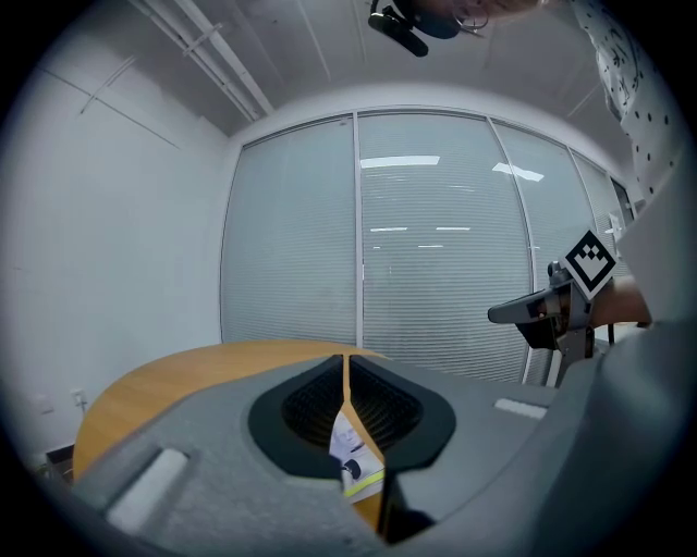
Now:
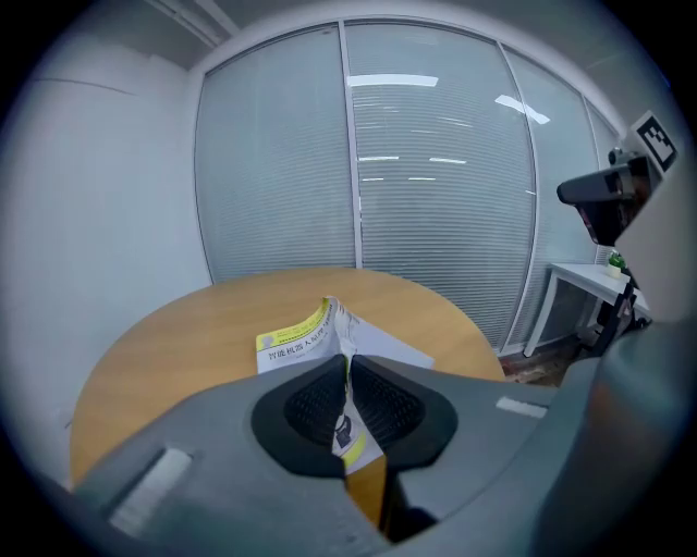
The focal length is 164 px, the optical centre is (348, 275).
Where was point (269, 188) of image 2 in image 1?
[285, 265]
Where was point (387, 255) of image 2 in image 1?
[386, 335]
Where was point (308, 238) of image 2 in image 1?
[315, 314]
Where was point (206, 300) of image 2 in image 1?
[215, 360]
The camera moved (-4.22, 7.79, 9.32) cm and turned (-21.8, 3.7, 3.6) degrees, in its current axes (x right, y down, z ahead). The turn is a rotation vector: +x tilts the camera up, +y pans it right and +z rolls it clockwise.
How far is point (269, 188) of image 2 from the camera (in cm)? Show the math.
Match in image 1: (285, 265)
Lens distortion: too large to triangulate
Depth: about 79.1 cm
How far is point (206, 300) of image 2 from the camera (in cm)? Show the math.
Match in image 1: (215, 360)
Lens distortion: too large to triangulate
Depth: about 48.8 cm
